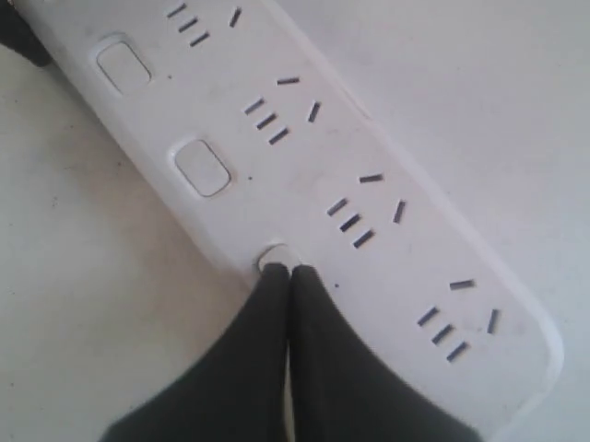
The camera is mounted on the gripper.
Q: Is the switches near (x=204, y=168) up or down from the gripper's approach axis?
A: Up
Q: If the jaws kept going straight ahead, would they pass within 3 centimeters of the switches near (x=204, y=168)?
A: Nope
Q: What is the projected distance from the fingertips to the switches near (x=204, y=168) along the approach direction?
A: Approximately 0.034 meters
